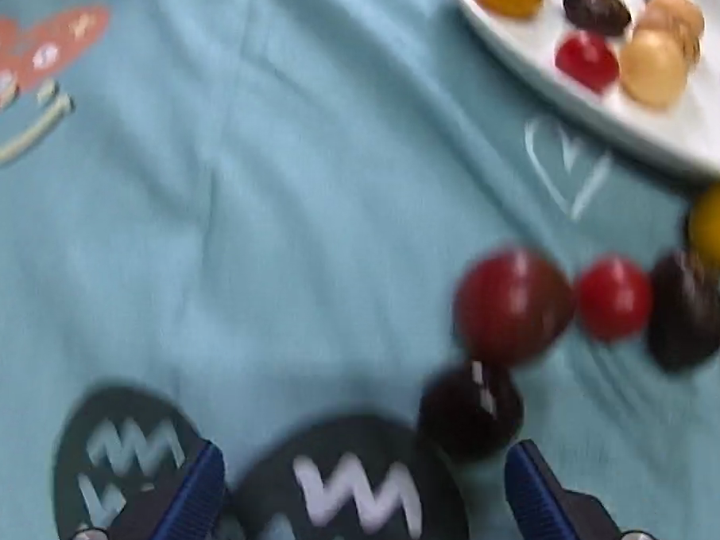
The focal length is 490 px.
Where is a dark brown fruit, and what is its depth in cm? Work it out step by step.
Location: (470, 408)
Edges: (438, 444), (508, 375)
Apparent span = √((508 - 438)² + (444 - 375)²) = 98 px
Real span ≈ 3.0 cm
Depth = focal length · real span / apparent span = 490 · 3.0 / 98 = 15.0 cm
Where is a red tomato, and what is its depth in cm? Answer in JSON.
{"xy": [611, 293], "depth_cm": 15.2}
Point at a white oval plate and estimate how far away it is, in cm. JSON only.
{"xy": [713, 138], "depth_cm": 20.5}
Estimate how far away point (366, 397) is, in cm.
15.7
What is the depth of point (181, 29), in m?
0.22
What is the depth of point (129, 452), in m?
0.14
